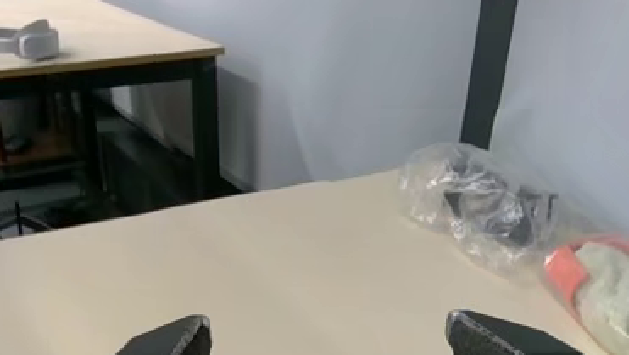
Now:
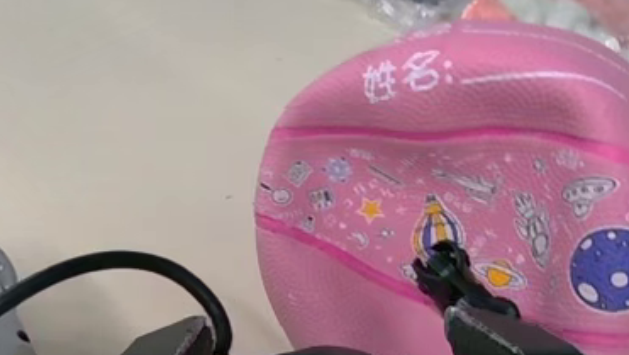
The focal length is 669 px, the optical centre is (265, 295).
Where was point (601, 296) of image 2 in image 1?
out of view
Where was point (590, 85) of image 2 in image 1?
out of view
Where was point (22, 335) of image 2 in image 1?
out of view
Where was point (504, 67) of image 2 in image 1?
out of view
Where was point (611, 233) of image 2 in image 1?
out of view
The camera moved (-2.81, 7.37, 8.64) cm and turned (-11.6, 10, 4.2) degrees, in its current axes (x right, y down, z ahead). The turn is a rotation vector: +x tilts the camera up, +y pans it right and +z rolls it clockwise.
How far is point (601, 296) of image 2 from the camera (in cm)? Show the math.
Match in image 1: out of view, so can't triangulate
Estimated depth ≈ 20.3 cm
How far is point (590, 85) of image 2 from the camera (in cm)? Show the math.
Match in image 1: out of view, so can't triangulate
Estimated depth ≈ 21.7 cm
